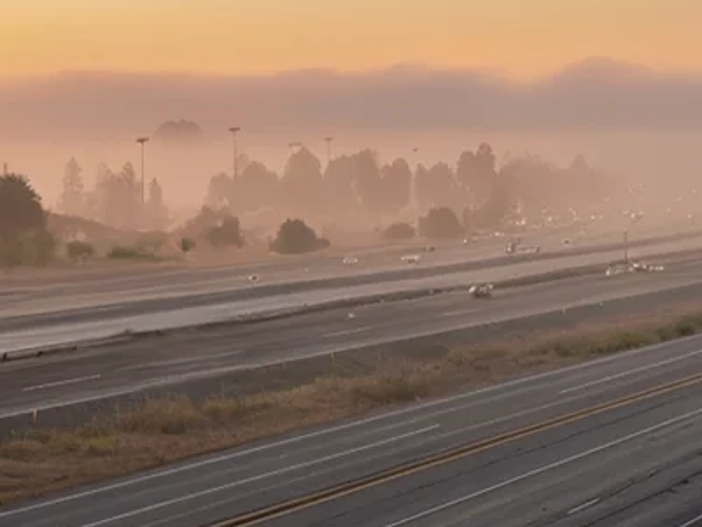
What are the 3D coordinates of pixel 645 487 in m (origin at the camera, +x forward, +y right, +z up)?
(45.03, 8.36, -6.38)

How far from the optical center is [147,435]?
2426 inches

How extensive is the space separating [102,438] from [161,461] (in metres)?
6.03

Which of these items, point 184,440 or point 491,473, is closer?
point 491,473

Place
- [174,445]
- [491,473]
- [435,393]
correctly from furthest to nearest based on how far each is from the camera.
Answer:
[435,393]
[174,445]
[491,473]

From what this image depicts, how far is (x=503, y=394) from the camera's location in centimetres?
7122

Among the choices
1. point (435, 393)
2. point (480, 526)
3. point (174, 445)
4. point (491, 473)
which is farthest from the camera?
point (435, 393)

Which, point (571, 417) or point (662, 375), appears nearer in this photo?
point (571, 417)

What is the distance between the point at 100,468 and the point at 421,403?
19.9 metres

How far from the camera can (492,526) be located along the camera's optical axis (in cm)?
3993

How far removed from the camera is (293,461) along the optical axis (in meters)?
52.8

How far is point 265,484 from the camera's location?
4804 cm

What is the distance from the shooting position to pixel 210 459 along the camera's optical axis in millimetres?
54515

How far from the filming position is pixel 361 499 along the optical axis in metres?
44.5

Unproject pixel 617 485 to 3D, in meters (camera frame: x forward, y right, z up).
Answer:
(45.47, 7.63, -6.38)

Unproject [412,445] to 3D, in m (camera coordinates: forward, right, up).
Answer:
(55.53, 2.15, -6.31)

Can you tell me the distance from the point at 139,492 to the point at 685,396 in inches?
1128

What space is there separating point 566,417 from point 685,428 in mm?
5587

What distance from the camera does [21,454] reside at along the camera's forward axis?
5670 centimetres

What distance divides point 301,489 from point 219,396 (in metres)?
27.7

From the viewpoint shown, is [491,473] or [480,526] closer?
[480,526]

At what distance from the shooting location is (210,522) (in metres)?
41.5

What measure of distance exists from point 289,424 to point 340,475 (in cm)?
1507
